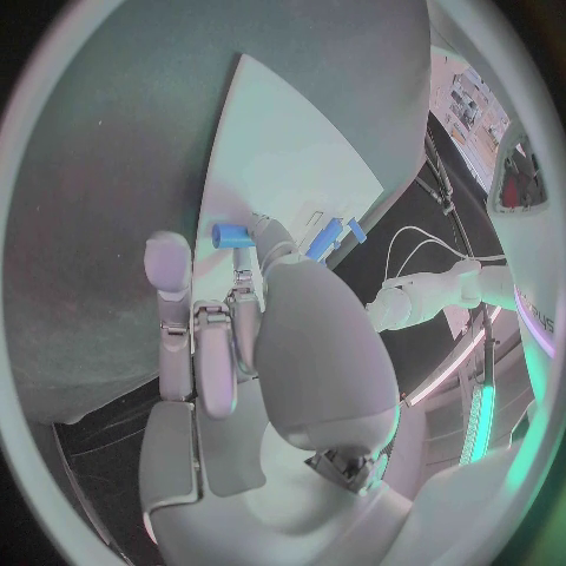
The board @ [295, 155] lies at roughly ten centimetres from the camera.
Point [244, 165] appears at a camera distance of eight centimetres.
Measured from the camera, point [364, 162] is fifteen centimetres away.
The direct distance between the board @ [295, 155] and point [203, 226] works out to seven centimetres.
